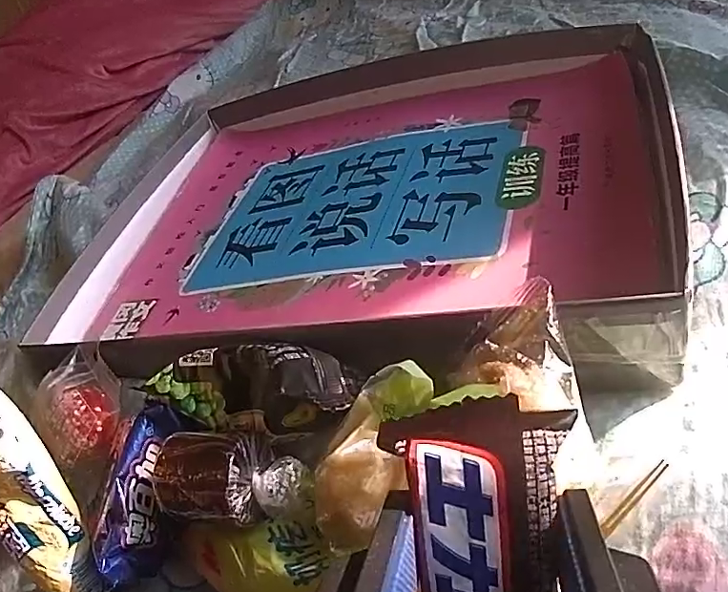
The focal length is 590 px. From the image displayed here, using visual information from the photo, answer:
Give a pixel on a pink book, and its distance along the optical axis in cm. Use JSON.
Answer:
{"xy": [384, 223], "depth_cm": 26.4}

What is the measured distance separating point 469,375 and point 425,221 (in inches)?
4.63

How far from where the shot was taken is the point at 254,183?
0.355m

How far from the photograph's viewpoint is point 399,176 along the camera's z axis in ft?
0.951

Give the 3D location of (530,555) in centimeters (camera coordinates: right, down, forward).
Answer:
(3.0, 4.9, 10.0)

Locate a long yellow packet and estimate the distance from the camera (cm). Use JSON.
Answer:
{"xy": [11, 481], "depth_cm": 15.3}

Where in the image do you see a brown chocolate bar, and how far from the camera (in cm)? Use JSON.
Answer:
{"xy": [469, 548], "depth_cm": 10.3}

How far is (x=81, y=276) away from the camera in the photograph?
31.2 centimetres

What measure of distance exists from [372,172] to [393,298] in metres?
0.101

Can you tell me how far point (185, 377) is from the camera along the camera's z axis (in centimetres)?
17.3

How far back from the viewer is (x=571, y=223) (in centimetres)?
21.7

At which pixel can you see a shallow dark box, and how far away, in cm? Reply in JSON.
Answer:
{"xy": [675, 185], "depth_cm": 17.7}

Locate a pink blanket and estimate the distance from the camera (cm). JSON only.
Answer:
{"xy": [50, 90], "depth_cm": 64.1}

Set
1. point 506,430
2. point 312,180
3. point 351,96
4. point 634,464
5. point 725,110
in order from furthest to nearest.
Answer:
point 351,96
point 312,180
point 725,110
point 634,464
point 506,430

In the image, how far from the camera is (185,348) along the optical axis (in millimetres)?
211

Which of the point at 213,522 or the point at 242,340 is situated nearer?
the point at 213,522

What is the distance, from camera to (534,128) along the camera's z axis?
11.09 inches

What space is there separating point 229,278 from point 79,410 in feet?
0.345

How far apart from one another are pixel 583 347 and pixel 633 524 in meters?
0.052

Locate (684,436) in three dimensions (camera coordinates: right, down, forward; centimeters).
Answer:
(9.0, 3.9, 14.5)

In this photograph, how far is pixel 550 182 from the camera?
0.242m

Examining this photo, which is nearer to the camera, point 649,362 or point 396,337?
point 649,362
